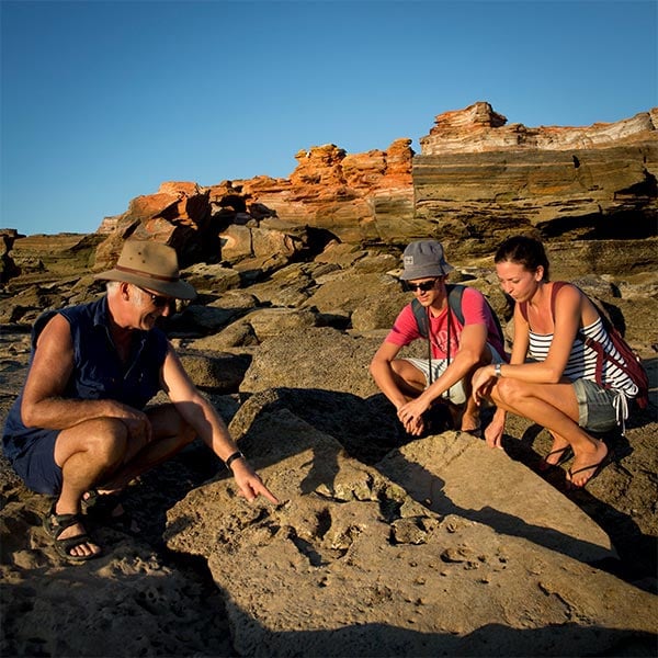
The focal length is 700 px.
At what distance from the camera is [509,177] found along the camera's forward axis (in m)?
17.4

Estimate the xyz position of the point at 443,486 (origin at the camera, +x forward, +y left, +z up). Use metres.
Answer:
(3.63, -0.59, -0.81)

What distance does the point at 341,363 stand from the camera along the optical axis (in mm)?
5840

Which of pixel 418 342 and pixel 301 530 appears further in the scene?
pixel 418 342

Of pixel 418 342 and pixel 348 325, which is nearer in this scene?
pixel 418 342

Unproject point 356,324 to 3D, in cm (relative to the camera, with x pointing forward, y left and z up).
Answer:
(1011, -40, 7)

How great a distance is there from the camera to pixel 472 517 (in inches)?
131

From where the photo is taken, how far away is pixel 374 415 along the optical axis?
476cm

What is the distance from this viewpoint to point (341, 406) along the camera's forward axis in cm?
469

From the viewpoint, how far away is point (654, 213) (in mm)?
17000

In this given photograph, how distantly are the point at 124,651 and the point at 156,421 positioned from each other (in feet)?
3.98

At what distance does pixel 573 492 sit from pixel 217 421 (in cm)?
198

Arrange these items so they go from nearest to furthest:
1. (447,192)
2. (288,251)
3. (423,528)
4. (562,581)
(562,581) < (423,528) < (447,192) < (288,251)

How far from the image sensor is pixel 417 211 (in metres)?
18.6

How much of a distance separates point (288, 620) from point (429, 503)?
1107 mm

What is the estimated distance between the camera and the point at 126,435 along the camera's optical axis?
124 inches

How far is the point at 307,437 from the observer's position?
3.75 metres

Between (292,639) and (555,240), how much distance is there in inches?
646

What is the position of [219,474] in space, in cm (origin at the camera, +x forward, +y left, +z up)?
(363, 56, -75)

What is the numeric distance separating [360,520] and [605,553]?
3.46 feet

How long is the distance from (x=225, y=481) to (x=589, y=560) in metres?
1.73

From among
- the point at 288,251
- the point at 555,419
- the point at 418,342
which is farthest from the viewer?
the point at 288,251
